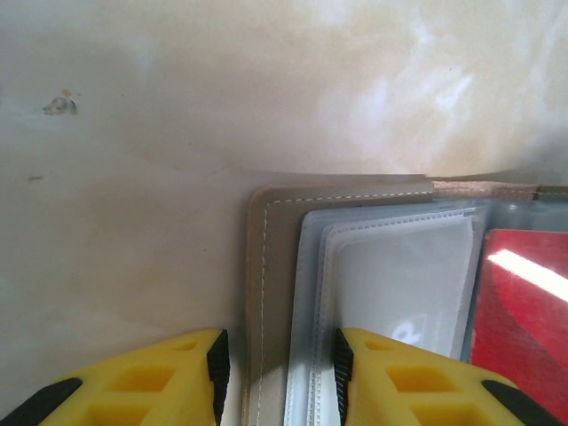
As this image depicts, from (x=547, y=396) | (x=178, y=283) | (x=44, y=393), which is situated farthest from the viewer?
(x=547, y=396)

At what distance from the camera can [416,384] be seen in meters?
0.07

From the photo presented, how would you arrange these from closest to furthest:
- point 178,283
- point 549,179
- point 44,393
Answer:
point 44,393
point 178,283
point 549,179

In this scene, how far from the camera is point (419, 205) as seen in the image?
103 millimetres

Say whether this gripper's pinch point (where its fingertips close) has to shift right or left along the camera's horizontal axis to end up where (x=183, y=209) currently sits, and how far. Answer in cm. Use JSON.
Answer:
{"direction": "left", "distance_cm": 2.2}

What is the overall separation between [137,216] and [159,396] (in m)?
0.04

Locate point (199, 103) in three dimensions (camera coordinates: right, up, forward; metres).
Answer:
(-0.016, 0.023, 0.072)

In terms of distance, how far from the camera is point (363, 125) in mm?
90

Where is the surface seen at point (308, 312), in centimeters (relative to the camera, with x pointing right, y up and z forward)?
(0.8, -2.5, 9.2)

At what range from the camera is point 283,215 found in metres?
0.09

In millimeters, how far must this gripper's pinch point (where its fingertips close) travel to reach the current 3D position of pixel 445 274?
56

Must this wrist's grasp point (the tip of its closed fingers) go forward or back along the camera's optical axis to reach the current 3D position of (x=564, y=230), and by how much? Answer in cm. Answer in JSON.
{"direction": "forward", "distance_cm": 2.8}

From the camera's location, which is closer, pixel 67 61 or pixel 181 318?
pixel 67 61

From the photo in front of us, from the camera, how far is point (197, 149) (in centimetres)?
7.5

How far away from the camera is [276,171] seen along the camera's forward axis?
0.08 metres

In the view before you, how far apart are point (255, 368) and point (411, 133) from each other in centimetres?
7.7

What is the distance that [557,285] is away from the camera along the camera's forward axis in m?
0.10

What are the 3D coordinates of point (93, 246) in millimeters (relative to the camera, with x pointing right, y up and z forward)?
(-38, -6, 72)

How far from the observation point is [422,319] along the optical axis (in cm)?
11.0

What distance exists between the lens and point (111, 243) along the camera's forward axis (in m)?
0.07

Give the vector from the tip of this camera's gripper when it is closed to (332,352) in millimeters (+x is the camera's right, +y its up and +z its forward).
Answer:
(14, -4, 3)

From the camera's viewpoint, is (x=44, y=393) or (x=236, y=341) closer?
(x=44, y=393)

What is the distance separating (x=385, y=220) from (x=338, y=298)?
2.5 cm

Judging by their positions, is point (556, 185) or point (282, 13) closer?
point (282, 13)

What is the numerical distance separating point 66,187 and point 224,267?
38mm

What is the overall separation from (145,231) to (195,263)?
1.4 centimetres
